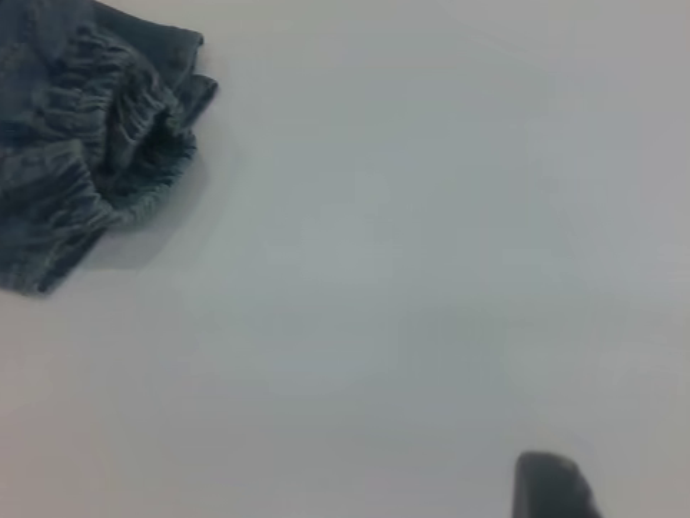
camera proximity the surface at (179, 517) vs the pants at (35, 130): the surface at (179, 517)
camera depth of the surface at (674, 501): 40 centimetres
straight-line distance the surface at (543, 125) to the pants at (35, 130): 30 centimetres
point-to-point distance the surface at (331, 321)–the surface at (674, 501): 19 centimetres
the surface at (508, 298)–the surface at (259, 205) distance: 15 centimetres
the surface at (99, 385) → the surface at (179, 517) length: 8 centimetres
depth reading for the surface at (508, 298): 46 centimetres
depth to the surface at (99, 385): 44 centimetres
